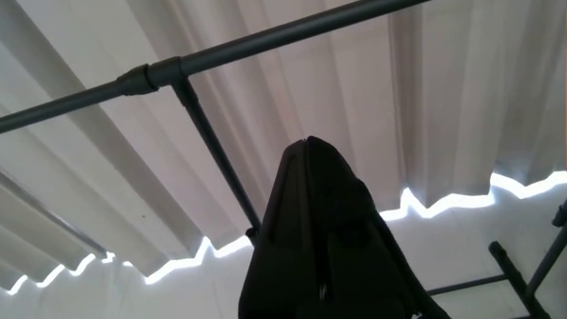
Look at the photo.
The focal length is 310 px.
| which nearer pixel (167, 193) or pixel (13, 242) | pixel (167, 193) |
| pixel (227, 134) distance from pixel (13, 242) (centimeters) | 124 |
| distance from pixel (167, 193) to pixel (39, 299) (centimeters) | 106 |
